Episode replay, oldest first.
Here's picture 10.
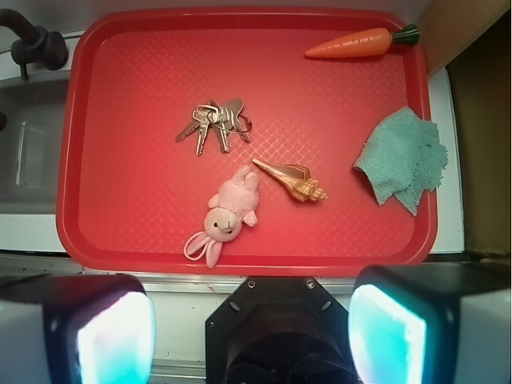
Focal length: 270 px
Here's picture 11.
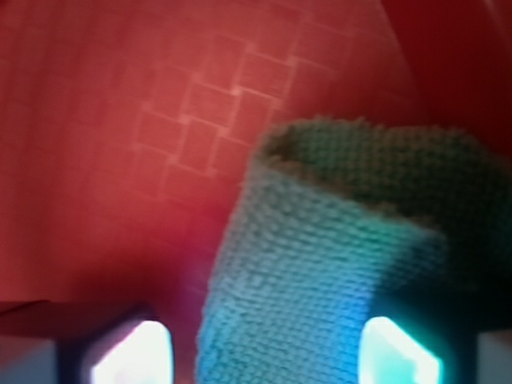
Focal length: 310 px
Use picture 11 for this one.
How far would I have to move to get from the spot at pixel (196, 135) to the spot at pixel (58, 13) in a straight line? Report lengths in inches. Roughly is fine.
around 2 inches

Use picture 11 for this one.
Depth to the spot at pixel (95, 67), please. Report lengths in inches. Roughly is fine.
around 3 inches

